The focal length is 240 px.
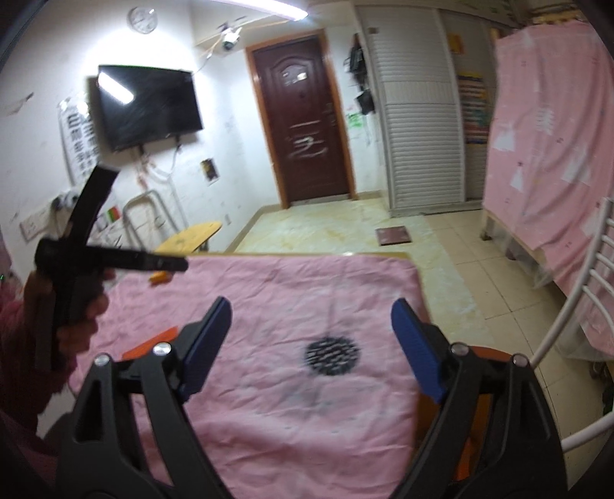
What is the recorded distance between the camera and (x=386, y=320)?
22.5 centimetres

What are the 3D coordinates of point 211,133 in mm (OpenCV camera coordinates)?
(-928, -1012, 1901)

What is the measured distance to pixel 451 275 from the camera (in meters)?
1.275

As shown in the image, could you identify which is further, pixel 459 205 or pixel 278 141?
pixel 278 141

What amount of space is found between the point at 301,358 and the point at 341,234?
6.150 feet

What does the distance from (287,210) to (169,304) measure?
2.567 meters

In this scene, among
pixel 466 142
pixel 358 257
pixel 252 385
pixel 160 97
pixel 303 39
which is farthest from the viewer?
pixel 303 39

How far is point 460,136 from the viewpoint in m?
1.647

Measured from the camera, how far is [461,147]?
1695 mm

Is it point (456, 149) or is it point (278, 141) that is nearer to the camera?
point (456, 149)

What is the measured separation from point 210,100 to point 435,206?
2.394 meters

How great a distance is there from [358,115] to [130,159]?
2.166m

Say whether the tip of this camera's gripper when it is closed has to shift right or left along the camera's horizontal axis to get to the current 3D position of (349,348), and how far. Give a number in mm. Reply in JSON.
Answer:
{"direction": "right", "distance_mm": 36}

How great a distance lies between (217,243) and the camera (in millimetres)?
1911

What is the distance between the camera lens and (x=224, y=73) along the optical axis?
204.7 centimetres

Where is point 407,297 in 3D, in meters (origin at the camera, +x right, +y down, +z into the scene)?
(0.109, 0.062, 0.247)

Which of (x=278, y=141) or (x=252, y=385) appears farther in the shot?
(x=278, y=141)

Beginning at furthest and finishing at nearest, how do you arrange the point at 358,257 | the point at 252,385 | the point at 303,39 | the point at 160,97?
the point at 303,39
the point at 160,97
the point at 358,257
the point at 252,385

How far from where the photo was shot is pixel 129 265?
0.524 ft

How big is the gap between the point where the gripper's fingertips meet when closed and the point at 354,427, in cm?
10.8

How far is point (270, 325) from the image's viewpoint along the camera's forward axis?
25.3 cm

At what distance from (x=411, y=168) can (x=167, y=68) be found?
215.0 centimetres

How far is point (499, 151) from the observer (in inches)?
43.30

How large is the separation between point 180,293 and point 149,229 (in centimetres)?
112.1

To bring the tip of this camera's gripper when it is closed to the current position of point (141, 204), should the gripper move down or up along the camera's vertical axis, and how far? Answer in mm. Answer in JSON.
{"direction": "up", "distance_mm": 255}

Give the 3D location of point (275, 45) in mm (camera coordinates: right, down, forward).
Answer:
(-404, -2218, 1954)

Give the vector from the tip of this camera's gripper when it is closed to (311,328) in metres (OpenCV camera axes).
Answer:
(-0.001, 0.055, 0.111)
